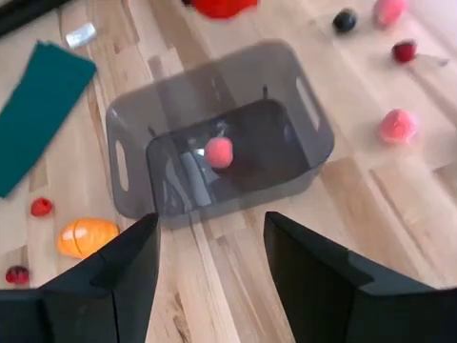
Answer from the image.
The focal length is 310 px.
Looking down the gripper's axis, the fingertips are behind the tupperware by 235 mm.
